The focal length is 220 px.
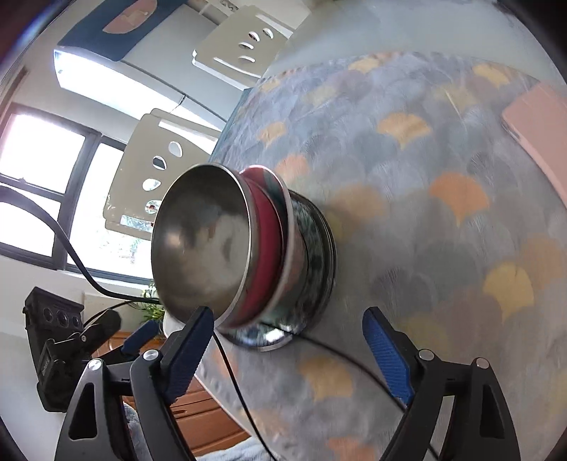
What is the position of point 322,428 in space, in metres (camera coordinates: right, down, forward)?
(0.038, 0.180, 0.164)

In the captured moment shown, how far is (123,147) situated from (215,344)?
1.550 m

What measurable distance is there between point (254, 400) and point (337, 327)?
0.147 m

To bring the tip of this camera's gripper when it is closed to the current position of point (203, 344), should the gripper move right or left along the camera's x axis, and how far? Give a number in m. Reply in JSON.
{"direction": "left", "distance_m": 0.040}

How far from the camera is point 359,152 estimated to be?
20.5cm

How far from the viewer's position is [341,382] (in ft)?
0.554

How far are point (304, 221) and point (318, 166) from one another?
75 millimetres

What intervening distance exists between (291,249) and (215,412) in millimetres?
1282

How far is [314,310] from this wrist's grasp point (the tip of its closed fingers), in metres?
0.061

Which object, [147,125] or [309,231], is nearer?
[309,231]

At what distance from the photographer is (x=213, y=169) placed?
5.47 inches

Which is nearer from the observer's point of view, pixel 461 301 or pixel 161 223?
pixel 461 301

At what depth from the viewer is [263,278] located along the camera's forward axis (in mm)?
126

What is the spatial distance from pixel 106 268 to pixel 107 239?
0.216 meters

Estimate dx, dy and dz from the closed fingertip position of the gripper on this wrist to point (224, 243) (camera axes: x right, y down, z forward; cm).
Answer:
(-5.1, -4.2, 4.3)

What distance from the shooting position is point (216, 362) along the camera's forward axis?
268mm

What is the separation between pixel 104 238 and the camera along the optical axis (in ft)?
3.852

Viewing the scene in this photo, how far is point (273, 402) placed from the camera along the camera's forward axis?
0.204 metres

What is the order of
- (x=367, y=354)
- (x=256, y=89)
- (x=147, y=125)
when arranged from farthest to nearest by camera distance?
(x=147, y=125) → (x=256, y=89) → (x=367, y=354)

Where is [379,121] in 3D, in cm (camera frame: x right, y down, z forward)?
(10.4, -14.4, 19.7)

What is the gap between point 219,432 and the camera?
82.8cm

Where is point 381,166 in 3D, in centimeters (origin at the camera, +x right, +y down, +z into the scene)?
(9.4, -8.2, 18.8)

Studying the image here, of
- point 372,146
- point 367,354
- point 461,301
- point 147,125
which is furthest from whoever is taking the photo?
point 147,125

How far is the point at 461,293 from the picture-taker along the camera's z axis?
12.7 centimetres

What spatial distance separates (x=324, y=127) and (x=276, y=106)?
0.417 feet

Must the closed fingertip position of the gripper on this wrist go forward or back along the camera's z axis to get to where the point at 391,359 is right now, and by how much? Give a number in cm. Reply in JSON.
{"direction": "back", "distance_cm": 5.6}
